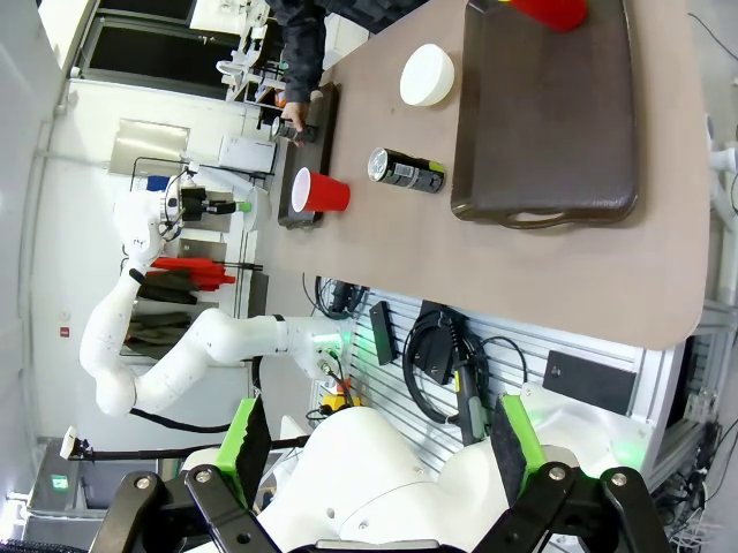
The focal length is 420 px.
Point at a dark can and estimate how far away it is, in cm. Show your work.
Location: (393, 167)
Endpoints: (403, 187), (409, 156)
Size in the image = sqrt((409 - 403)^2 + (187 - 156)^2) = 32 px
Physical size: about 4.8 cm
Depth = focal length * physical size / size in the image = 420 * 4.8 / 32 = 63.0 cm
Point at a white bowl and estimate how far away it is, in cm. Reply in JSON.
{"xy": [427, 81], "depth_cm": 61.5}
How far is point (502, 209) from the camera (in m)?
0.537
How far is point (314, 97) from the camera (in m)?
1.122
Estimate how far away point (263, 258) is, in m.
4.309
